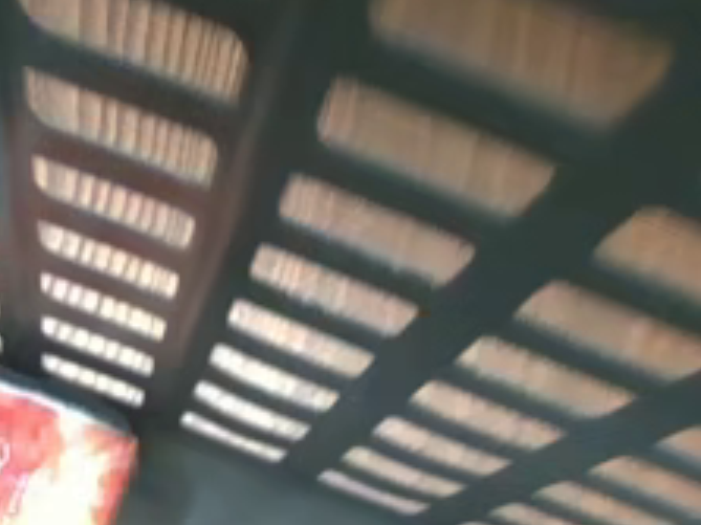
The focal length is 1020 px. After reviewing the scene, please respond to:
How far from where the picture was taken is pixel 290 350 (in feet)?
0.615

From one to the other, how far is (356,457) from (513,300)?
8.9cm

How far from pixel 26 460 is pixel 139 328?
0.050 meters

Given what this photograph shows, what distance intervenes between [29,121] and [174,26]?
0.037 metres

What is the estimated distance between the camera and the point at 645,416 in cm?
16.8

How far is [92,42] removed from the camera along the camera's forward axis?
12.5 cm

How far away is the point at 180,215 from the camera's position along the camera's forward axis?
0.156 metres

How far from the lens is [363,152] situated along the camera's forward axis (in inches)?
5.06

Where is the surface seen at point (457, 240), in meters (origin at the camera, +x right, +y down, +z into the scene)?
(0.014, -0.003, 0.139)

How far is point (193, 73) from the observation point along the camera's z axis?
125 millimetres

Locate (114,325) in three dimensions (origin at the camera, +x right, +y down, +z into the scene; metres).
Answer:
(-0.048, 0.013, 0.205)

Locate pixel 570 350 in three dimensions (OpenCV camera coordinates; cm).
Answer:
(3.2, 1.3, 15.6)

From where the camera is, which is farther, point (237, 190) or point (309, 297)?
point (309, 297)

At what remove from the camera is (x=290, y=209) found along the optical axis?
14.4 centimetres

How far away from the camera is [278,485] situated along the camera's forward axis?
10.21 inches

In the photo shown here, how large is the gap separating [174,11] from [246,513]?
0.558 ft

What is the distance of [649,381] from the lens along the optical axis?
0.515 feet

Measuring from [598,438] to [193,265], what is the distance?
2.99 inches

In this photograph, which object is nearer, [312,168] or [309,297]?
[312,168]

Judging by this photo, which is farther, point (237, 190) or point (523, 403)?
point (523, 403)

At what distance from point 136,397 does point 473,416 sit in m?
0.089
